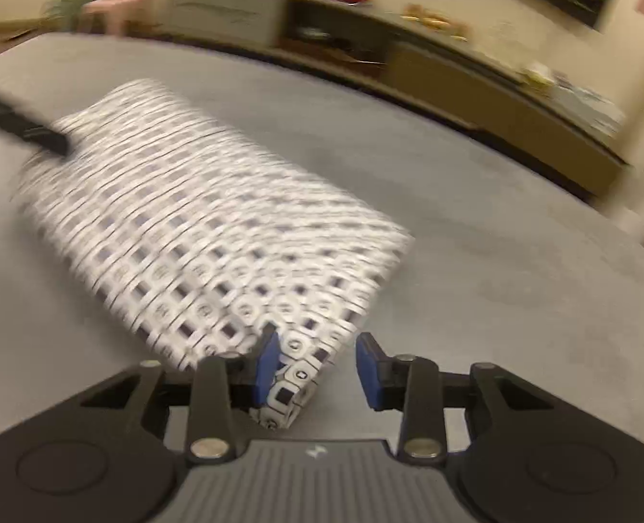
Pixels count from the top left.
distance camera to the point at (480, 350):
22.8cm
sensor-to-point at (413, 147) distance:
39.5cm
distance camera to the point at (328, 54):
133.7cm
